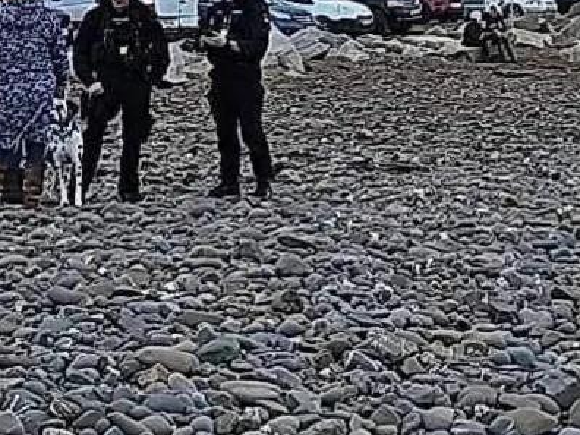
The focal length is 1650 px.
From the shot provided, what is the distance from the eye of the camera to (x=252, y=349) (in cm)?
705

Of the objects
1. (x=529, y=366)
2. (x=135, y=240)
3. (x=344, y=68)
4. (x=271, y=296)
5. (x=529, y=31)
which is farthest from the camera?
(x=529, y=31)

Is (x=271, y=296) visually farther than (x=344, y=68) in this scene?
No

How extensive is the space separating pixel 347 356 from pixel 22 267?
2.49m

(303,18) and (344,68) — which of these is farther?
(303,18)

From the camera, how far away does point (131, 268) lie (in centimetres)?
876

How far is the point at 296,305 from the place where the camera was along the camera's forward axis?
25.9 feet

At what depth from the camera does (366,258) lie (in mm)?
9166

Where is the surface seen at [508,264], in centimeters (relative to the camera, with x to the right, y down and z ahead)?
(122, 26, 912)

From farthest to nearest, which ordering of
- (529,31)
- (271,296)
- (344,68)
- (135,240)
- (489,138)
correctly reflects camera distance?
(529,31) → (344,68) → (489,138) → (135,240) → (271,296)

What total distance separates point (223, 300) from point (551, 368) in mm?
1854

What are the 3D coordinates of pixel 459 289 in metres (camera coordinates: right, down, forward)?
(0.87, 0.37, 8.48)

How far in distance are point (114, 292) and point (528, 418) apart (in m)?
2.72

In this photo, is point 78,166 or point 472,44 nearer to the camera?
point 78,166

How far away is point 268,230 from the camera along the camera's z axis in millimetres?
10040

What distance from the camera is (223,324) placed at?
7.50 metres

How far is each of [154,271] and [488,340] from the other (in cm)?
212

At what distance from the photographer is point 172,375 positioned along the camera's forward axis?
21.4ft

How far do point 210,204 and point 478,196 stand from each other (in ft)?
6.80

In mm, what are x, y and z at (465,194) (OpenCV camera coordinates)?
(1281, -172, 12034)

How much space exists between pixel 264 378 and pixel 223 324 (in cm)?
92

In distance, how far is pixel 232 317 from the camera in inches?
302

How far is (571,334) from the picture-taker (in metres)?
7.54
